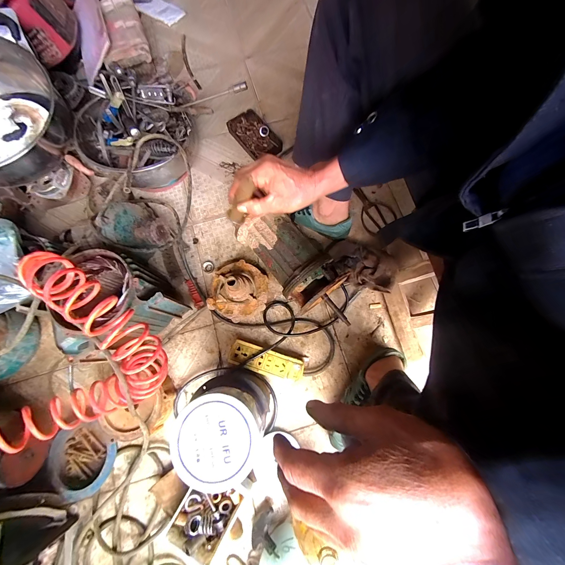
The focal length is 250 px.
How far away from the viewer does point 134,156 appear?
0.63m

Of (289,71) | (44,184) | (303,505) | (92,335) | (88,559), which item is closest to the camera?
(303,505)

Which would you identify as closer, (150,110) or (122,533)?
(122,533)

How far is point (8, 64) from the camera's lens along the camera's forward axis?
64.5 centimetres

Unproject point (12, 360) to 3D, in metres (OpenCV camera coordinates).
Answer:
(-0.654, 0.189, 0.611)

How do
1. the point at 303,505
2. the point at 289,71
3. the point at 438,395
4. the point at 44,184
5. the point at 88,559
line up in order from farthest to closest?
the point at 289,71, the point at 44,184, the point at 88,559, the point at 438,395, the point at 303,505

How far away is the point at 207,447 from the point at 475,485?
0.33 metres

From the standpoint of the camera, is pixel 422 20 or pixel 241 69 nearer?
pixel 422 20

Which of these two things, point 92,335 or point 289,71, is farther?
point 289,71

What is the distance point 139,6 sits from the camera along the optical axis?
3.547ft

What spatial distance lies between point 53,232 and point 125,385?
63.3 cm

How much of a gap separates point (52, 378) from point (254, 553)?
2.124ft

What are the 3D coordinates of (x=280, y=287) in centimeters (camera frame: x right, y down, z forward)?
(-0.6, 1.4, 70.2)

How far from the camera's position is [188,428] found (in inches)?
14.27

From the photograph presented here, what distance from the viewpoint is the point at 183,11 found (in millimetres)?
1068

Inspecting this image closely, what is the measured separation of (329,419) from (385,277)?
521 millimetres

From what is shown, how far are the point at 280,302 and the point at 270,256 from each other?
0.480 feet

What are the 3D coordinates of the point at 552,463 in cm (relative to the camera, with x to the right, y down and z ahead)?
(14.6, 9.8, 13.7)

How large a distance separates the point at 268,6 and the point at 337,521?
5.261ft

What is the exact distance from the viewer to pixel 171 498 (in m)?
0.56

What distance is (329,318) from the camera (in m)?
0.68

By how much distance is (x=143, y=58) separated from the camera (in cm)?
84.7

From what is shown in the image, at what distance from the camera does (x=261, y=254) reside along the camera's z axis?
0.62m
